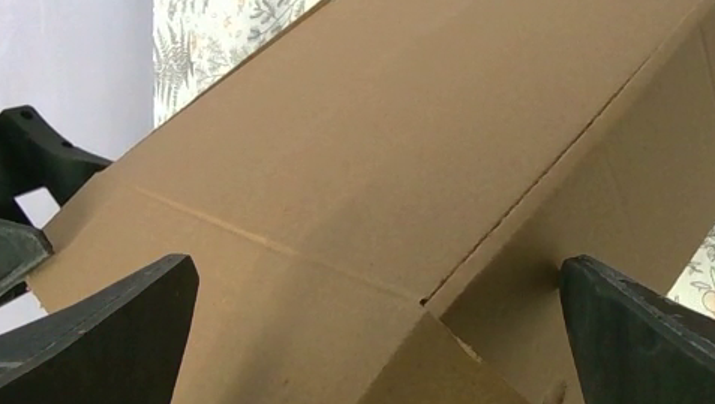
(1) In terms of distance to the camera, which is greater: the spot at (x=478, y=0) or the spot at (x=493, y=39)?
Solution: the spot at (x=478, y=0)
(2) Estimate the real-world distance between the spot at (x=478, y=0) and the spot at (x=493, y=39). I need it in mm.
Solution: approx. 49 millimetres
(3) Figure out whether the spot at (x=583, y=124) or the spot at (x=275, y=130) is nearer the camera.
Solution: the spot at (x=583, y=124)
